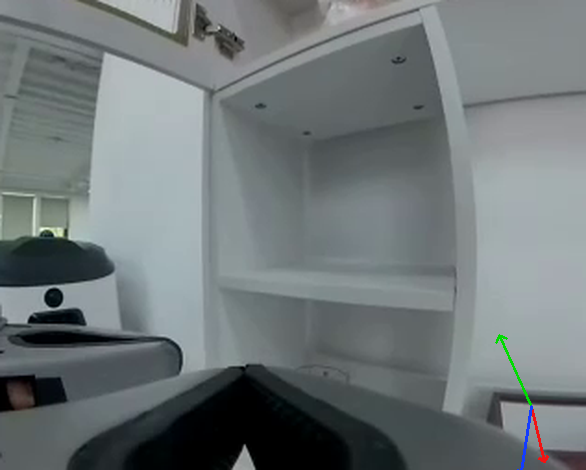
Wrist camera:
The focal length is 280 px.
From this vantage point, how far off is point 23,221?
3.845 m

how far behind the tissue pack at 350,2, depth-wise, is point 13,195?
3.413 m

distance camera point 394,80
0.303 m

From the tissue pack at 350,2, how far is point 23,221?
6.292 m

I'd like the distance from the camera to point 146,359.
0.122 m

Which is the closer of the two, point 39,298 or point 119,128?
Point 39,298

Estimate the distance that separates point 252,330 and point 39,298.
0.620 m

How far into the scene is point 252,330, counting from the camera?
0.383 m

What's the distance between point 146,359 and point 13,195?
6.300 m

